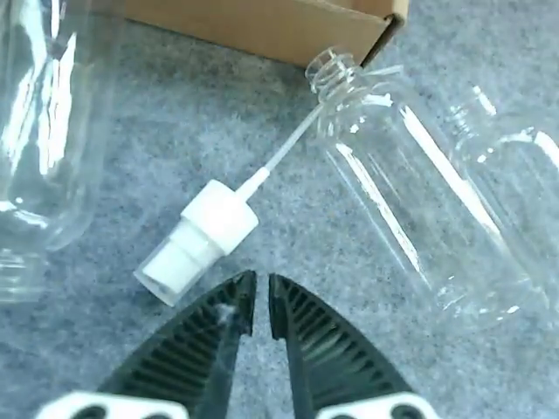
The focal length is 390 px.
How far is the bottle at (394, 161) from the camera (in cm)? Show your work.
Actual span ≈ 12.9 cm
Opposite edges: (323, 53), (501, 321)
Span in pixels = √((501 - 323)² + (321 - 53)²) = 322 px
Depth = focal length × actual span / span in pixels = 390 × 12.9 / 322 = 15.6 cm
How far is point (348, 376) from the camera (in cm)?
8.3
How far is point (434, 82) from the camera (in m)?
0.18
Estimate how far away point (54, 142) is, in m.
0.14
